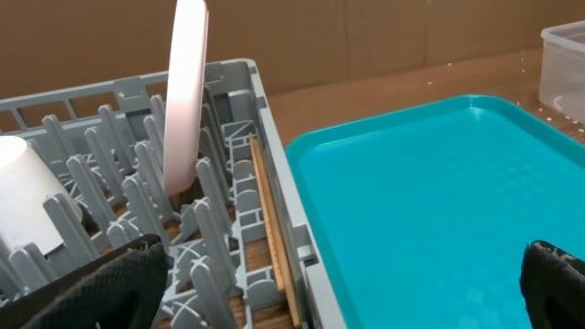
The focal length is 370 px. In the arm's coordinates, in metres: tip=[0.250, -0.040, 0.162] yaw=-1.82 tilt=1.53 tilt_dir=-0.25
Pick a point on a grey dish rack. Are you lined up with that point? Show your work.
Grey dish rack: at (99, 151)
Going straight down, the gripper lands: below the image
Offset right in the image: about -0.246 m
Offset up in the image: about 0.232 m
Image right, in the arm's axes = (cos(yaw), sin(yaw)) = (cos(-1.82), sin(-1.82)) = (-0.247, -0.969)
Image up, in the arm's axes = (-sin(yaw), cos(yaw)) = (0.969, -0.247)
Move = offset right * image right + offset up * image up = -0.246 * (-0.247, -0.969) + 0.232 * (0.969, -0.247) = (0.286, 0.181) m
Target = tip + move = (0.250, -0.040) + (0.286, 0.181) = (0.536, 0.141) m
Length of the move = sqrt(0.286^2 + 0.181^2) = 0.338 m
Lined up (within 0.02 m)? 0.338 >= 0.02, so no
